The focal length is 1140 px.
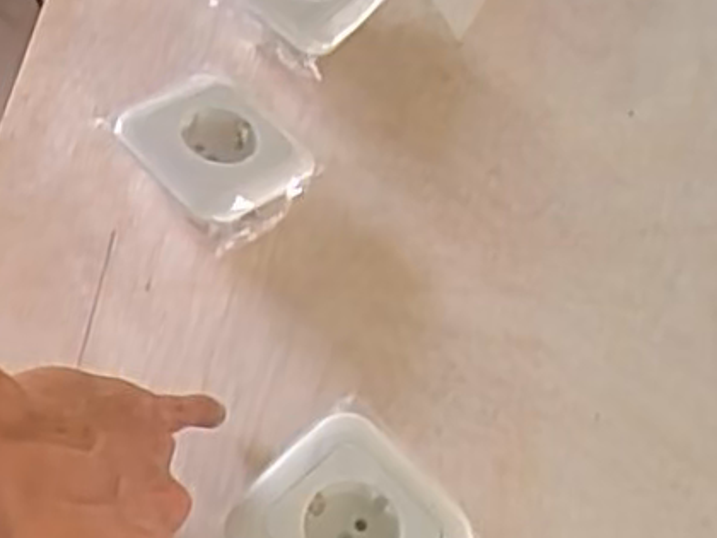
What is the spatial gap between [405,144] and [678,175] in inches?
5.70

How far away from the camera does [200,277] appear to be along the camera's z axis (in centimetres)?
55.7

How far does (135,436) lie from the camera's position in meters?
0.432

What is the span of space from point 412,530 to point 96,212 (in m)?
0.221

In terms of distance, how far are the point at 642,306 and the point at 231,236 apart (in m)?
0.206

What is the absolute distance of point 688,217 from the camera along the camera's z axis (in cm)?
60.8

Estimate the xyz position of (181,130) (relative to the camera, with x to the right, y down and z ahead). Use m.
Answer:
(-0.086, -0.067, 0.550)

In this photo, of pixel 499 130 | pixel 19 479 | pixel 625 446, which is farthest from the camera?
pixel 499 130

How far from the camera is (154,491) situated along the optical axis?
0.431 meters

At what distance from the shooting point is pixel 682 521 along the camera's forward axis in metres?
0.527

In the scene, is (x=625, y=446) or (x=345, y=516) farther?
(x=625, y=446)

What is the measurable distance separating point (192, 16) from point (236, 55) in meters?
0.038

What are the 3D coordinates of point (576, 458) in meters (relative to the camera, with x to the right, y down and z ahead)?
(0.097, 0.084, 0.536)

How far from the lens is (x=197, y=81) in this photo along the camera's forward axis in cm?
57.7

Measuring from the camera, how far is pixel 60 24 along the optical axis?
625mm

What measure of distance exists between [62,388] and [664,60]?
1.300 feet

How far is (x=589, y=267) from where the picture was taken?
58.5 cm

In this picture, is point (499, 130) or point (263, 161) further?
point (499, 130)

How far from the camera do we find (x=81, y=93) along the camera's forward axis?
0.603m

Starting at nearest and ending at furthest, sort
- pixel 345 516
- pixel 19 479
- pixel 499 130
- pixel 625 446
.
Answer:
pixel 19 479
pixel 345 516
pixel 625 446
pixel 499 130

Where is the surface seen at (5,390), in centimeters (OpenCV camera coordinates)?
(-12.3, 4.3, 39.6)

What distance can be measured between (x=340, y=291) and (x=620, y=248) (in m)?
0.146
